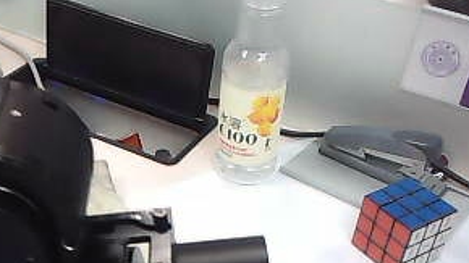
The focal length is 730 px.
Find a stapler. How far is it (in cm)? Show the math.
Pixel: (380, 152)
Endpoints: (319, 148), (439, 161)
Apparent span = sqrt((439 - 319)^2 + (161 - 148)^2) = 121 px
Actual span: about 12.4 cm
Distance from the camera = focal length * actual span / apparent span = 730 * 12.4 / 121 = 74.8 cm
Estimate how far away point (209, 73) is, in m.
0.834
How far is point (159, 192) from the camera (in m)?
0.746
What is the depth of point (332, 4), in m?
0.743
